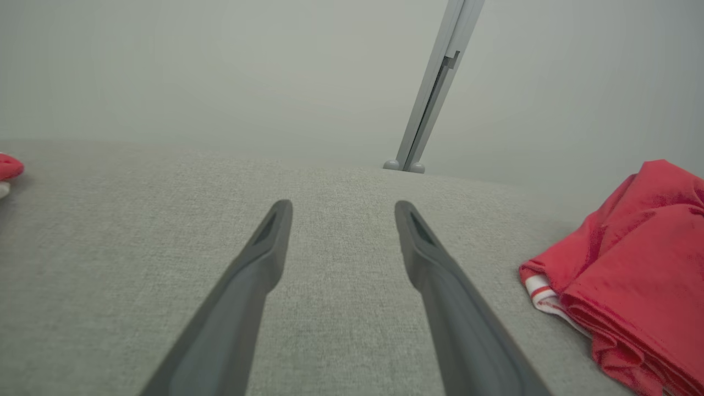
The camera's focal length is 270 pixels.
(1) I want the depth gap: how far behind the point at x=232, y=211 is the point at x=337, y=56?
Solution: 11.7 inches
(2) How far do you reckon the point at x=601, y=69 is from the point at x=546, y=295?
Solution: 26.3 inches
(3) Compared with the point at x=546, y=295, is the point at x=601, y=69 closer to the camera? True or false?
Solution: False
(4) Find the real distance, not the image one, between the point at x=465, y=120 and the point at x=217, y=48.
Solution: 21.4 inches
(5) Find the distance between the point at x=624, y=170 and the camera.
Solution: 29.7 inches
